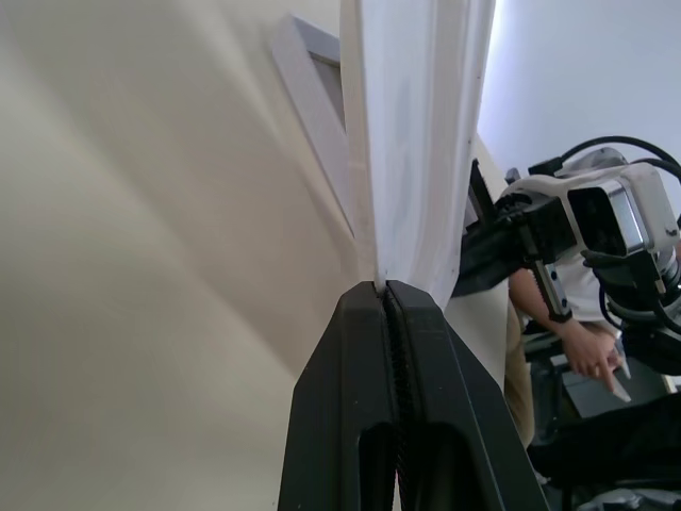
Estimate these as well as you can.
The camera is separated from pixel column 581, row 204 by 9.3 inches.
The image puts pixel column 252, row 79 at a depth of 9.1 inches.
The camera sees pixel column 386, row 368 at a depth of 2.6 inches.
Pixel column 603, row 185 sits 8.7 inches from the camera.
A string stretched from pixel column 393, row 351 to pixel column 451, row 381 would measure 0.4 inches.
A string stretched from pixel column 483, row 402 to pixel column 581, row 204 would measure 8.4 inches.
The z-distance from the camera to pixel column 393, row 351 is 2.8 inches.
